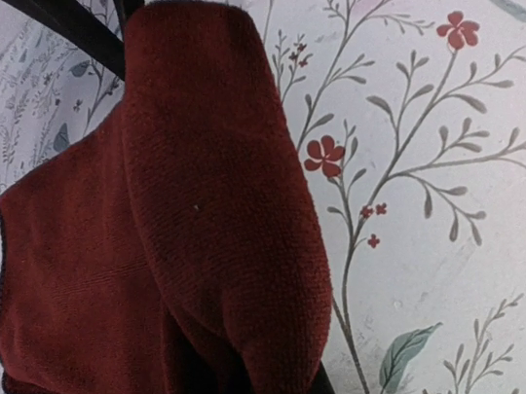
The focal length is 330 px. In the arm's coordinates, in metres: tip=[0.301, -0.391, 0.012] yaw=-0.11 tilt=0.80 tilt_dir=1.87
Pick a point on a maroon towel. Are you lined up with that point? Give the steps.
Maroon towel: at (165, 256)
Spot straight below the gripper: (290, 349)
Offset right in the image ≈ -0.019 m
Offset up in the image ≈ 0.030 m
Image right, in the arm's axes = (cos(yaw), sin(yaw)) = (cos(-0.11), sin(-0.11)) = (0.994, -0.110)
Image up, in the arm's axes = (-sin(yaw), cos(yaw)) = (0.110, 0.994)
Move = offset right × image right + offset up × image up = -0.019 × (0.994, -0.110) + 0.030 × (0.110, 0.994) = (-0.016, 0.032) m
New position = tip + move = (0.301, -0.391) + (-0.016, 0.032) = (0.285, -0.359) m
Length of the move = √((-0.016)² + 0.032²) = 0.036 m
Lined up (within 0.02 m)? 0.036 ≥ 0.02, so no
